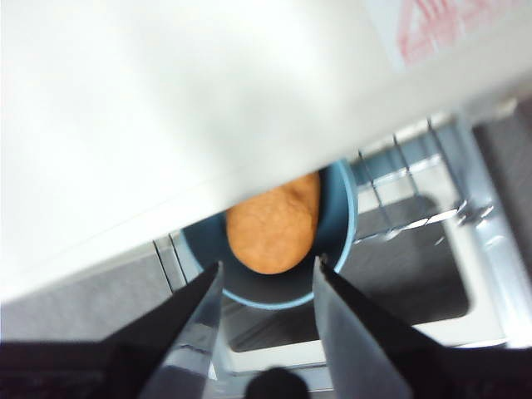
Straight-line range from the fingertips to the potato @ (273, 229): 3.4 in.
